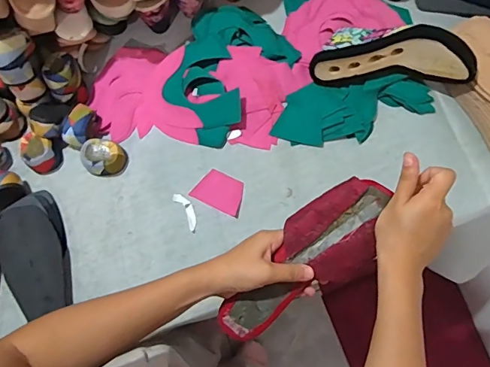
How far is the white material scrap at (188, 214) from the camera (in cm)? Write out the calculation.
Edge pixels: (173, 194), (194, 231)
Physical size ≈ 6.3 cm
Size in pixels = √((194 − 173)² + (231 − 194)²) = 43 px
Focal length ≈ 420 px
Depth = focal length × physical size / size in pixels = 420 × 6.3 / 43 = 61.5 cm
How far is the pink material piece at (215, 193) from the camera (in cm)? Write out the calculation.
Edge pixels: (189, 192), (238, 215)
Physical size ≈ 8.1 cm
Size in pixels = √((238 − 189)² + (215 − 192)²) = 54 px
Depth = focal length × physical size / size in pixels = 420 × 8.1 / 54 = 63.0 cm
